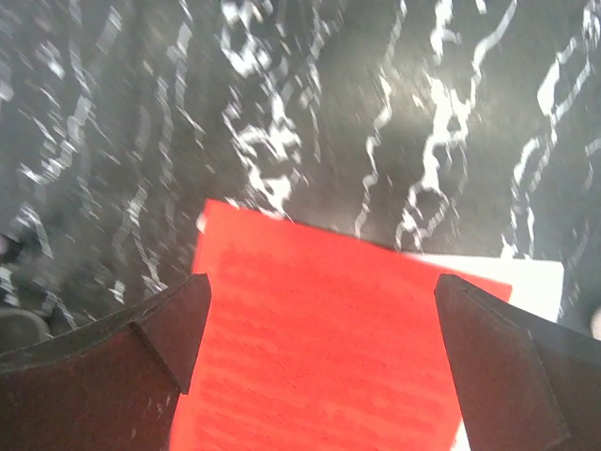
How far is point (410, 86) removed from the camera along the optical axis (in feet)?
0.785

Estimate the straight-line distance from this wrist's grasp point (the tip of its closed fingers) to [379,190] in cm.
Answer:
12.4

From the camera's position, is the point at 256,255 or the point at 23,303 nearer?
the point at 256,255

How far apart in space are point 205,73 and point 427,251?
0.183 metres

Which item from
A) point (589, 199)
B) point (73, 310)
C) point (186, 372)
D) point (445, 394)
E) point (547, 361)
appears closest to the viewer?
point (547, 361)

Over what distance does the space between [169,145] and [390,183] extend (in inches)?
5.94

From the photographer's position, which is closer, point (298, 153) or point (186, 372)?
point (186, 372)

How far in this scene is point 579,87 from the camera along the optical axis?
21.9cm

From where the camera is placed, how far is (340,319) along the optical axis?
0.921 feet

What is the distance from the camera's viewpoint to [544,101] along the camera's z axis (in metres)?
0.224

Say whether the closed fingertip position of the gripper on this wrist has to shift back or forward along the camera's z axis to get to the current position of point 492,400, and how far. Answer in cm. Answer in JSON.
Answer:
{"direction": "back", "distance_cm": 5.3}

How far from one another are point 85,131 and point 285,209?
152 millimetres

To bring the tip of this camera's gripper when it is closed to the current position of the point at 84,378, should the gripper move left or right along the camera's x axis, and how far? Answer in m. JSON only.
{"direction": "left", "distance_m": 0.047}

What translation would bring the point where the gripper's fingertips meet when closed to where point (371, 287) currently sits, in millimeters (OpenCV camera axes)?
(40, 21, 122)

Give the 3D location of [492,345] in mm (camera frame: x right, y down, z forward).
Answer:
(47, 29, 95)

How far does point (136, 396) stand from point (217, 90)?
0.702 feet

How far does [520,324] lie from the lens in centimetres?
8.8

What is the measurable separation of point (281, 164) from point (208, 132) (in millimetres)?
54

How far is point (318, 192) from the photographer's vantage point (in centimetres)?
26.7

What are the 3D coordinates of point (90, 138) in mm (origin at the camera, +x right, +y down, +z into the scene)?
(-147, -61, 296)

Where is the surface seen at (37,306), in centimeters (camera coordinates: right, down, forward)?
(-21.3, 6.6, 34.1)

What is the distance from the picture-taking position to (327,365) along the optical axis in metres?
0.291

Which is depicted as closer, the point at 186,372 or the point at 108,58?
the point at 186,372

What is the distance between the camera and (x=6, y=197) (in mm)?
323

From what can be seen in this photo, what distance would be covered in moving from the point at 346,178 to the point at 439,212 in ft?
0.203

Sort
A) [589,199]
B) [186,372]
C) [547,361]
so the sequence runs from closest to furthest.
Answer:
[547,361]
[186,372]
[589,199]

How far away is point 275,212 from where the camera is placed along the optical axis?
27.7 cm
